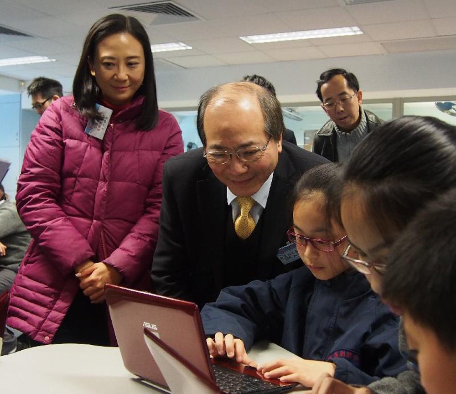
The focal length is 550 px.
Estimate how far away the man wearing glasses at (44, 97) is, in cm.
387.9
